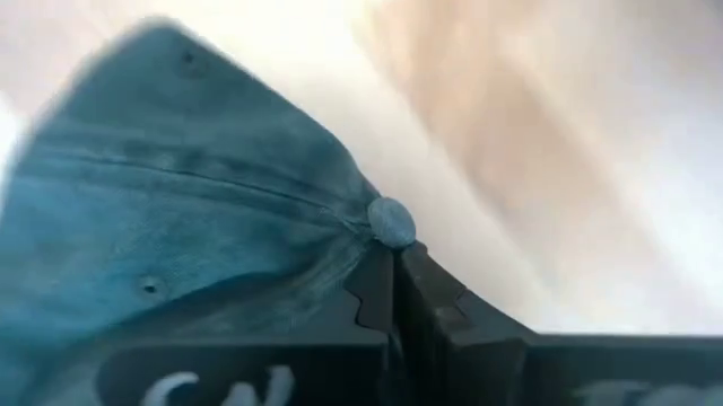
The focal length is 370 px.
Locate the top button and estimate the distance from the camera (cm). <391, 221>, 11 cm
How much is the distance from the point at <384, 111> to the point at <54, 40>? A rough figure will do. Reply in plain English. 16 cm
